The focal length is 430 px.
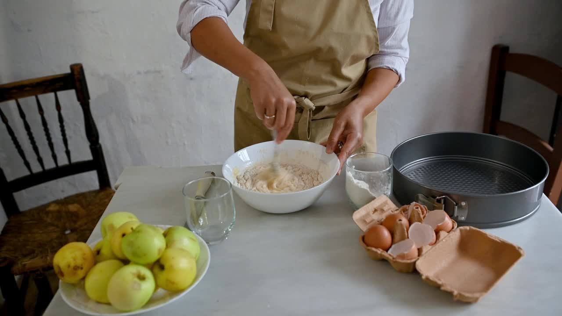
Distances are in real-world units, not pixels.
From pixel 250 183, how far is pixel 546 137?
6.06 feet

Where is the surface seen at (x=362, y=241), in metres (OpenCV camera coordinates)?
(0.16, 0.17, 0.86)

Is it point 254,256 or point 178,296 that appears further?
point 254,256

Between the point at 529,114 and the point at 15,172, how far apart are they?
8.23 feet

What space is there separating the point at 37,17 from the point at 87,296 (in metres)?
1.53

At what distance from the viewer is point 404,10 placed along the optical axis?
1.23 metres

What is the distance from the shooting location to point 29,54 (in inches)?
73.7

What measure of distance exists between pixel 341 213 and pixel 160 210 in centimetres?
45

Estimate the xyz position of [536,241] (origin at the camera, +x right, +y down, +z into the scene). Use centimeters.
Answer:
(52, 17, 87)

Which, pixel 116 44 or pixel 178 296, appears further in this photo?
pixel 116 44

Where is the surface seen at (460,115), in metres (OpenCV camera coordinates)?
(0.91, -0.21, 2.16)

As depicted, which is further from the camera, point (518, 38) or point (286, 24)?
point (518, 38)

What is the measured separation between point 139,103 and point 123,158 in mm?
306

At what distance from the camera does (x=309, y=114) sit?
121cm

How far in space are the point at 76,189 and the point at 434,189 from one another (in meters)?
1.85

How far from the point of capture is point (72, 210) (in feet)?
5.34

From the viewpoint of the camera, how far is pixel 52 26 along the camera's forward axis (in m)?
1.85

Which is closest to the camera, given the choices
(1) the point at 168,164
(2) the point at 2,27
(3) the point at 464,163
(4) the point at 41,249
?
(3) the point at 464,163

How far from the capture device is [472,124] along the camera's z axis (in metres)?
2.18

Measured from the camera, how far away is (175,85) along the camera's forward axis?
2.02 meters

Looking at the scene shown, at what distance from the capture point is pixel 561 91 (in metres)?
1.51

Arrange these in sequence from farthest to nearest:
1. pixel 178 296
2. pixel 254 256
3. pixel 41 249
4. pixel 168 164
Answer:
pixel 168 164 → pixel 41 249 → pixel 254 256 → pixel 178 296

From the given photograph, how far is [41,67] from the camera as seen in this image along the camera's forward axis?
74.9 inches
